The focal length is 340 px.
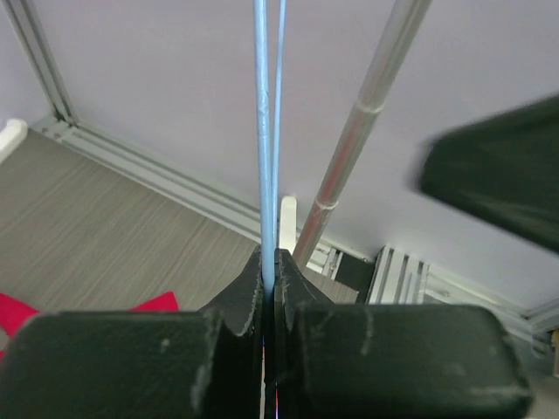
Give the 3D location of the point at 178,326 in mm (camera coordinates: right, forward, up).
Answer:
(-10, 33, -11)

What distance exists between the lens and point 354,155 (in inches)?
11.47

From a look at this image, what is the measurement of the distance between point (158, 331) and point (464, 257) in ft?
2.15

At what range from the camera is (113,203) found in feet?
1.98

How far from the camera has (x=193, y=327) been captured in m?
0.03

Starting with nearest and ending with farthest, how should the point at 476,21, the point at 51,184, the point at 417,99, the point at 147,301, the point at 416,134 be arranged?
1. the point at 476,21
2. the point at 417,99
3. the point at 416,134
4. the point at 147,301
5. the point at 51,184

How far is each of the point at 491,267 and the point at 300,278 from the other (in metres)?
0.60

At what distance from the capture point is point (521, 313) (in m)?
0.62

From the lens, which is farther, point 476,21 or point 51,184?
point 51,184

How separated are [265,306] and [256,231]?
0.56 meters

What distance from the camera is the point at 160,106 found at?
622mm

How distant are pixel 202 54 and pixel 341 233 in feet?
1.30

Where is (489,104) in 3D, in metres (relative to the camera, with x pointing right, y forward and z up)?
(0.241, 0.390, 0.123)

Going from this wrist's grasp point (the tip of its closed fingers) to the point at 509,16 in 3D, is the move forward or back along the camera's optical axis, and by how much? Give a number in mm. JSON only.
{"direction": "forward", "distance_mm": 175}

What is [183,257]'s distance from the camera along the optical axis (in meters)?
0.57

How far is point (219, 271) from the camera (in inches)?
22.39

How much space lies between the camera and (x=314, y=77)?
45.5 cm

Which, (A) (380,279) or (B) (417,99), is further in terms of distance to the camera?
(A) (380,279)

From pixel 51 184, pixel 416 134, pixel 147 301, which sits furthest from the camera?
pixel 51 184

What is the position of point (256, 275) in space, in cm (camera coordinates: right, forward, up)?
(-0.7, 10.7, -2.0)

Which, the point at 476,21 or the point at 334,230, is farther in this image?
the point at 334,230

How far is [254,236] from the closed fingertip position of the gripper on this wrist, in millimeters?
477

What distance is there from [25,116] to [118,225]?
325mm

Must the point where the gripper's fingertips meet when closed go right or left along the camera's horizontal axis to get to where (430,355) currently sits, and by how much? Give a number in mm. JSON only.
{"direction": "right", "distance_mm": 17}

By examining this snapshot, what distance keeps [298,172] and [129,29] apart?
0.35 metres

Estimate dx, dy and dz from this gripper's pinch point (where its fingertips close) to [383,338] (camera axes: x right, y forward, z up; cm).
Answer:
(1.3, -11.7, 0.6)

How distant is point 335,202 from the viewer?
348 mm
